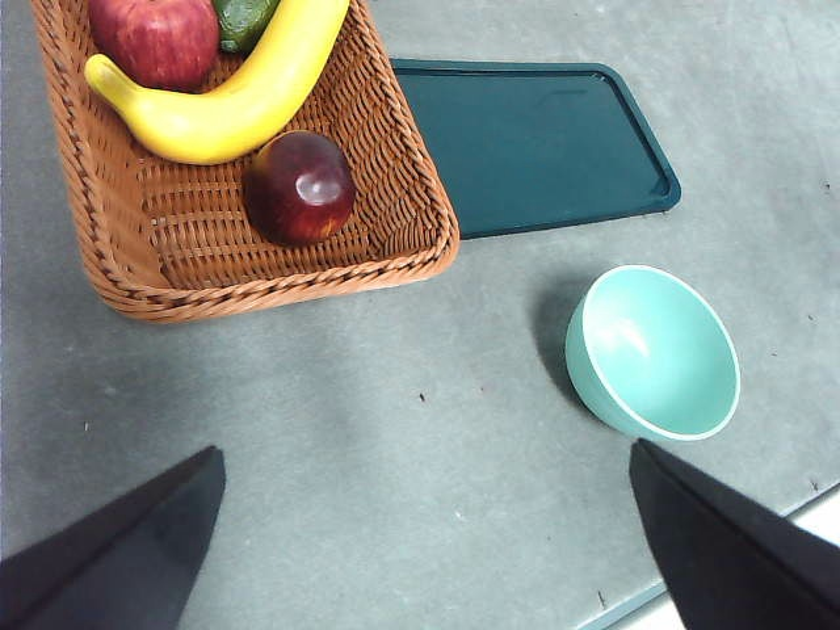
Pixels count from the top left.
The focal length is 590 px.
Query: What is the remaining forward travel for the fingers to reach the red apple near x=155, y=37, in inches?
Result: Only counting the approach direction, the red apple near x=155, y=37 is forward of the fingertip plane by 9.9 inches.
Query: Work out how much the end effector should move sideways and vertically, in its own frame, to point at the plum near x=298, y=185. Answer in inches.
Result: The alignment correction needed for the plum near x=298, y=185 in the end effector's frame is 2.8 inches to the left and 0.9 inches up.
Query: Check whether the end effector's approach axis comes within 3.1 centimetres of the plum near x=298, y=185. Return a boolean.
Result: False
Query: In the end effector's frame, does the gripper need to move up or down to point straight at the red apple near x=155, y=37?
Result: In the end effector's frame, the vertical direction toward the red apple near x=155, y=37 is up.
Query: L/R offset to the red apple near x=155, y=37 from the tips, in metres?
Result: Measured sideways from the fingers, the position of the red apple near x=155, y=37 is 0.150 metres to the left.
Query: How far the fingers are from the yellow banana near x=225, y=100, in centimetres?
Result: The gap between the jaw tips and the yellow banana near x=225, y=100 is about 29.4 centimetres.
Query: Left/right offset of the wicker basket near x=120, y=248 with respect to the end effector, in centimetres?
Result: The left/right displacement of the wicker basket near x=120, y=248 relative to the tool tip is 14.9 centimetres to the left.
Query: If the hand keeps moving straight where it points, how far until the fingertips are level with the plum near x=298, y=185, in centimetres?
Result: The approach depth from the fingertips to the plum near x=298, y=185 is about 22.2 centimetres.
